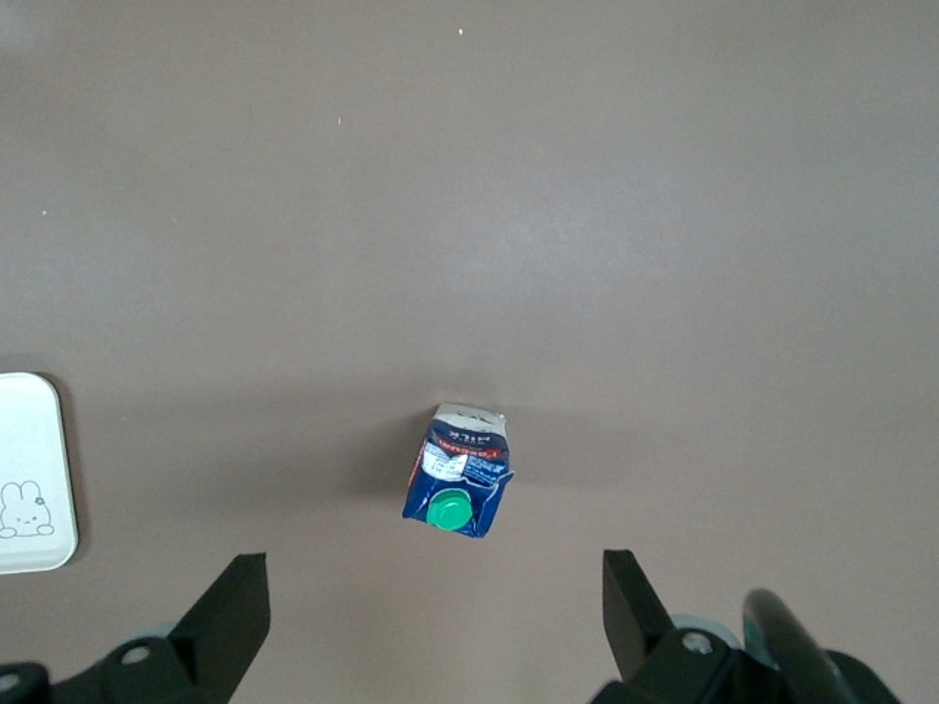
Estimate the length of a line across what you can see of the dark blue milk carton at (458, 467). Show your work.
Physical size ≈ 7.1 cm
Endpoints: (418, 454), (506, 483)
Size in pixels = sqrt((506 - 418)^2 + (483 - 454)^2) = 93 px
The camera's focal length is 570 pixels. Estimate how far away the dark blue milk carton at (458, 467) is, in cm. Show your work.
Depth = focal length * physical size / size in pixels = 570 * 7.1 / 93 = 43.5 cm
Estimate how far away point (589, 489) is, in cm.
63.4
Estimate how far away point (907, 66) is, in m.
0.59
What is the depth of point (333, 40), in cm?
58.0
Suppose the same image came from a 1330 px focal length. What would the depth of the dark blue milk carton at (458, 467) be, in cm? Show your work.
Depth = focal length * physical size / size in pixels = 1330 * 7.1 / 93 = 101.5 cm
